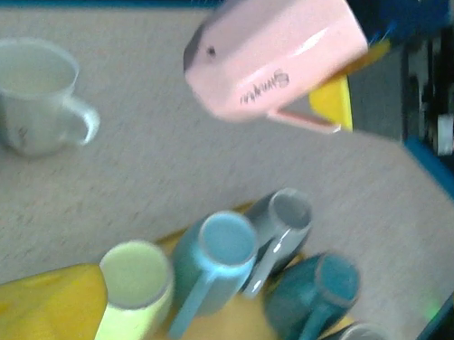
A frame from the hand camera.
Would the pink mug at 287,30 need a longer hook than the light blue mug at 214,253 to pull it in to the camera?
No.
If an ultrasonic sensor beside the lens pinged both, which echo would return last: the pink mug at 287,30 or the teal mug at 316,289?
The teal mug.
If this photo were flipped top-to-bottom, which side of the light blue mug at 214,253 would the pink mug at 287,30 be on: left or right?
Right.
To line the light blue mug at 214,253 up horizontally with the pink mug at 287,30 in the image, which way should it slide, left or right?
Right.
Between saying the teal mug at 316,289 is on the photo's right and saying it is on the photo's left, which is accurate, the first or the second?
The first.
